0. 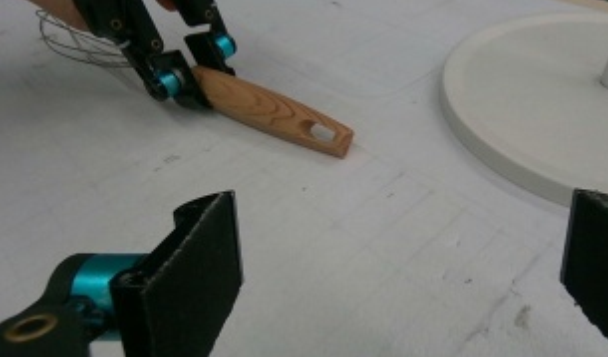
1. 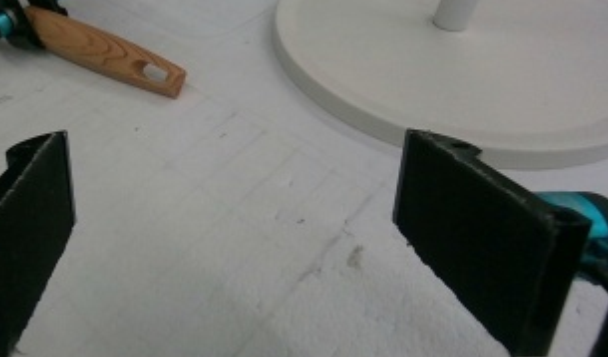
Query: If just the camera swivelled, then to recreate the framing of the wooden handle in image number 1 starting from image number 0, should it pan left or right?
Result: right
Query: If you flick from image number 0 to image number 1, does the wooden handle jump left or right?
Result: left
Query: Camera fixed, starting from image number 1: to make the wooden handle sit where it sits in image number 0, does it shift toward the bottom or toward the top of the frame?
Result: toward the bottom
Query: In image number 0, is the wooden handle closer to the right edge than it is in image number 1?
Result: yes
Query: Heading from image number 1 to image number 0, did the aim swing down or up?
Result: up
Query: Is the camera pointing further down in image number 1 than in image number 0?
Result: yes
